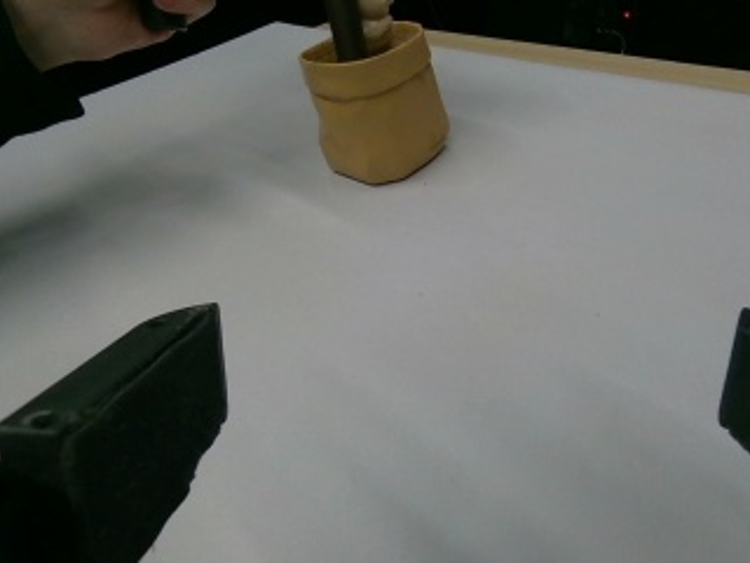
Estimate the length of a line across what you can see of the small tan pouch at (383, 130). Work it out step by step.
True size ≈ 7.3 cm
Endpoints: (364, 59), (397, 179)
Apparent size = √((397 − 364)² + (179 − 59)²) = 124 px
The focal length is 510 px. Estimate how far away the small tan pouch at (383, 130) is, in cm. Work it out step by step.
Depth = focal length × true size ÷ apparent size = 510 × 7.3 ÷ 124 = 30.0 cm
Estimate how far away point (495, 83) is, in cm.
41.7
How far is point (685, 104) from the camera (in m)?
0.34
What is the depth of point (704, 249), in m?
0.23
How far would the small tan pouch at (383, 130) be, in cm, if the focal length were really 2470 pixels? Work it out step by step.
Depth = focal length × true size ÷ apparent size = 2470 × 7.3 ÷ 124 = 145.4 cm
